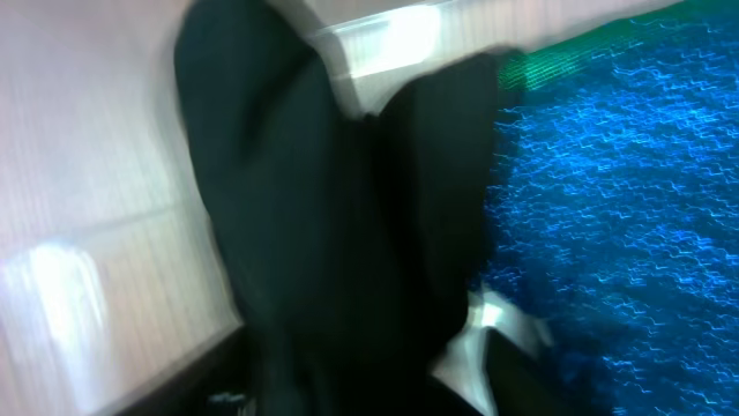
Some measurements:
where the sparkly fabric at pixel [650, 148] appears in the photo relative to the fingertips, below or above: above
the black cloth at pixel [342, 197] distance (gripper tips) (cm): 9.6
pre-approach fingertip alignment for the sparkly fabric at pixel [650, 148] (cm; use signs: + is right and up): [11.2, 3.1]
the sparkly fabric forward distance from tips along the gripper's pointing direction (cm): 7.2
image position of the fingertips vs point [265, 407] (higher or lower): higher
